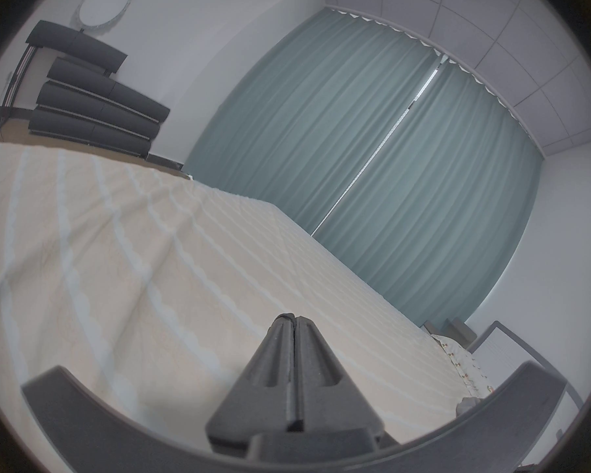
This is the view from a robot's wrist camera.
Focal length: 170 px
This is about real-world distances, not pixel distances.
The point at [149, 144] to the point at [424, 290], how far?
~2838 mm

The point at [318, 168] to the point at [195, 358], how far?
~1391 mm

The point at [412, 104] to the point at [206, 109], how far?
~2001 mm

